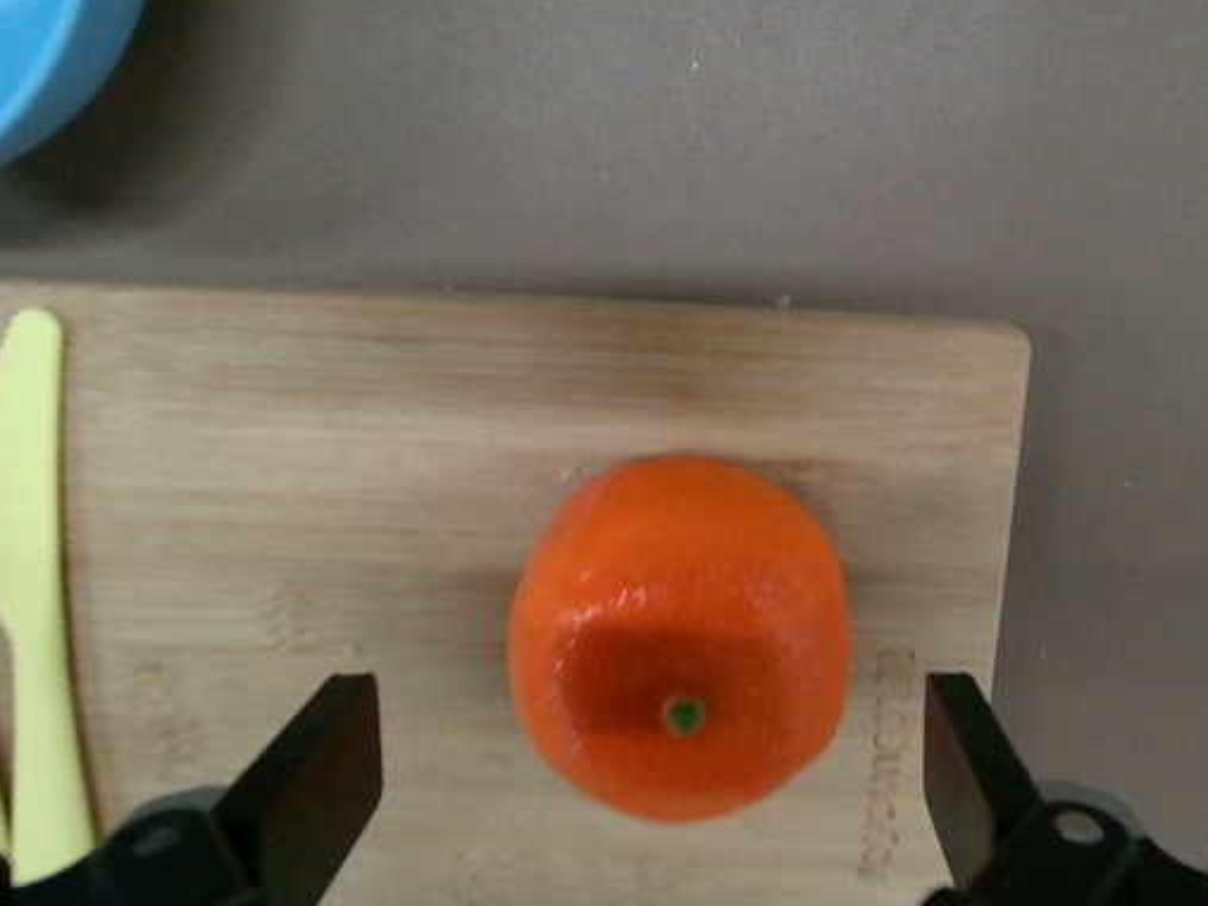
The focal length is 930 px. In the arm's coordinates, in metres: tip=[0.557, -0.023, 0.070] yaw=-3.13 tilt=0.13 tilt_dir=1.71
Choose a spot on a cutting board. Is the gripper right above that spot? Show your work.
Cutting board: at (422, 454)
Going straight down, the gripper lands at: (657, 663)
Offset right in the picture ≈ -0.058 m
Offset up in the picture ≈ 0.024 m
Picture right, in the arm's axes = (cos(yaw), sin(yaw)) = (cos(-3.13), sin(-3.13)) = (-1.000, -0.012)
Picture up, in the arm's axes = (-sin(yaw), cos(yaw)) = (0.012, -1.000)
Move = offset right * picture right + offset up * picture up = -0.058 * (-1.000, -0.012) + 0.024 * (0.012, -1.000) = (0.058, -0.023) m
New position = tip + move = (0.557, -0.023) + (0.058, -0.023) = (0.615, -0.046) m
Distance to move = sqrt(0.058^2 + (-0.023)^2) = 0.062 m
Lined up (within 0.02 m)? 0.062 >= 0.02, so no
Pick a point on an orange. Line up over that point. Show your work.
Orange: at (685, 637)
Going straight down, the gripper lands at: (657, 663)
Offset right in the picture ≈ 0.005 m
Offset up in the picture ≈ 0.005 m
Picture right, in the arm's axes = (cos(yaw), sin(yaw)) = (cos(-3.13), sin(-3.13)) = (-1.000, -0.012)
Picture up, in the arm's axes = (-sin(yaw), cos(yaw)) = (0.012, -1.000)
Move = offset right * picture right + offset up * picture up = 0.005 * (-1.000, -0.012) + 0.005 * (0.012, -1.000) = (-0.005, -0.005) m
New position = tip + move = (0.557, -0.023) + (-0.005, -0.005) = (0.552, -0.028) m
Distance to move = sqrt((-0.005)^2 + (-0.005)^2) = 0.007 m
Lined up to begin with (within 0.02 m)? 0.007 < 0.02, so yes
